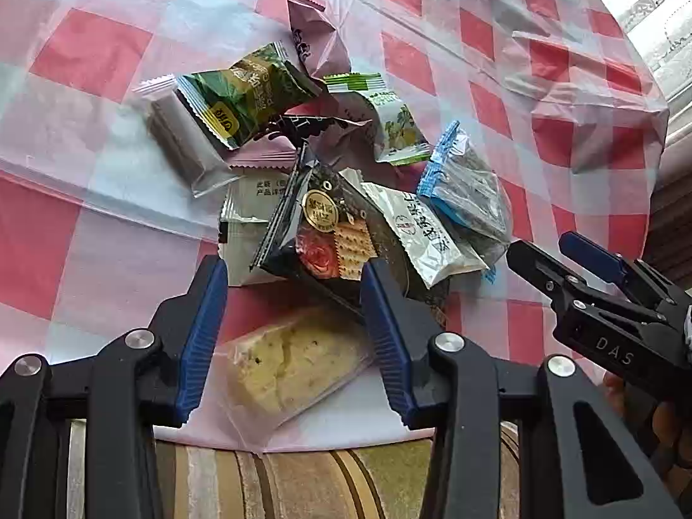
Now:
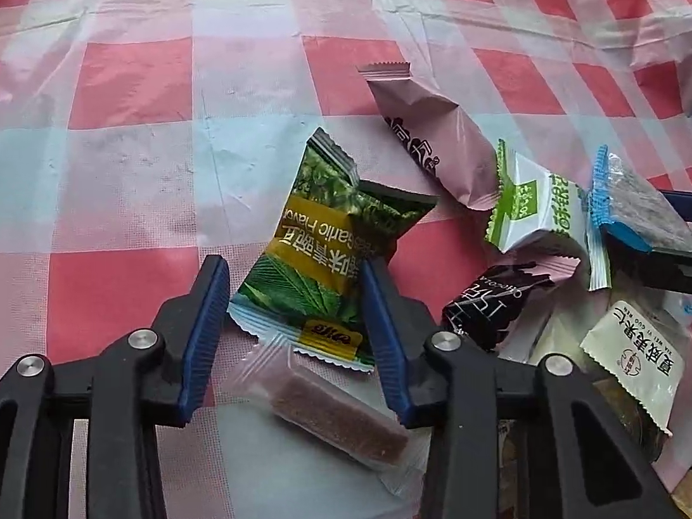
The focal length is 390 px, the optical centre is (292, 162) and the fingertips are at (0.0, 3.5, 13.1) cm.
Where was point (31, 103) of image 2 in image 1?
out of view
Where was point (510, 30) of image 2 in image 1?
[424, 37]
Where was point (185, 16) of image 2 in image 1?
out of view
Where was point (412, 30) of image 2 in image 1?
[342, 1]
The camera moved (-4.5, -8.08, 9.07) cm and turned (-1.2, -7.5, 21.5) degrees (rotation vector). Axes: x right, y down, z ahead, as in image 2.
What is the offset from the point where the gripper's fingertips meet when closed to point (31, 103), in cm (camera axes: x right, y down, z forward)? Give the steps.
Match in image 1: out of view, so can't triangulate
Depth by eye ≈ 15.5 cm
Right of the camera ≈ -12.5 cm
Down from the camera ≈ -2.8 cm
Offset = (right, down, depth) - fingertips = (-12.5, -2.8, 15.5) - (0.0, 3.5, 13.1) = (-12.5, -6.3, 2.4) cm
Between the fingers? no
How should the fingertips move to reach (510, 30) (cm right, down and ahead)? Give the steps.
Match in image 1: (424, 37)
Lens distortion: too large to triangulate
Depth by eye ≈ 24.7 cm
Right of the camera ≈ 16.4 cm
Down from the camera ≈ -9.9 cm
Offset = (right, down, depth) - fingertips = (16.4, -9.9, 24.7) - (0.0, 3.5, 13.1) = (16.4, -13.4, 11.6) cm
Between the fingers? no
